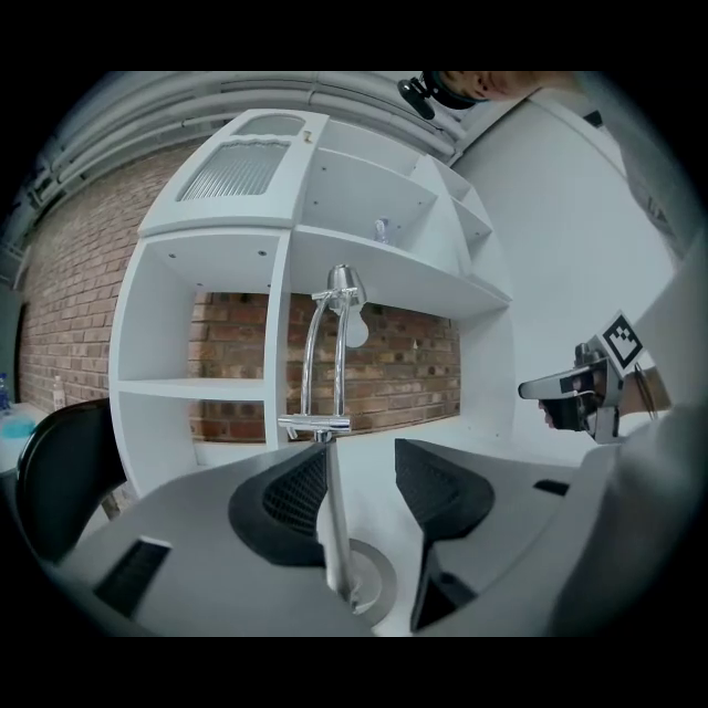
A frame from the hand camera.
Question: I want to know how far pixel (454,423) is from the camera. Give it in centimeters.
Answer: ~61.1 centimeters.

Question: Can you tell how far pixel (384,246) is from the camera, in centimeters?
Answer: ~27.3 centimeters.

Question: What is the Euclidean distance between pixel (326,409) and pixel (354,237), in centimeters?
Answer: ~46.9 centimeters.

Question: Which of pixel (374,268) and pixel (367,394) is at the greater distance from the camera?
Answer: Pixel (367,394).

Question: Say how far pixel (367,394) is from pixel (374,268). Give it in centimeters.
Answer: ~39.8 centimeters.

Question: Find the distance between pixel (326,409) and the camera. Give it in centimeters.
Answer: ~51.5 centimeters.

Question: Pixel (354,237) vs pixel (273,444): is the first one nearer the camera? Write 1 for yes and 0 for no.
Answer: 0

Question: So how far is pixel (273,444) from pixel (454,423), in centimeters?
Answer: ~68.7 centimeters.

